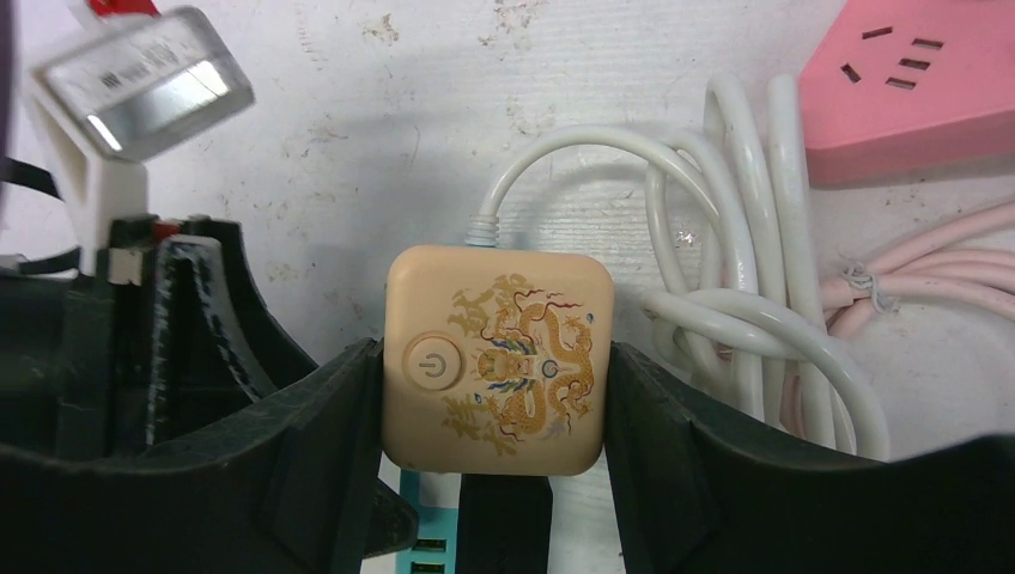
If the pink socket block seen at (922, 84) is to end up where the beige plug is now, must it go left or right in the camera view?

left

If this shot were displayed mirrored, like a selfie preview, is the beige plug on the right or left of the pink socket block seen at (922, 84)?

right

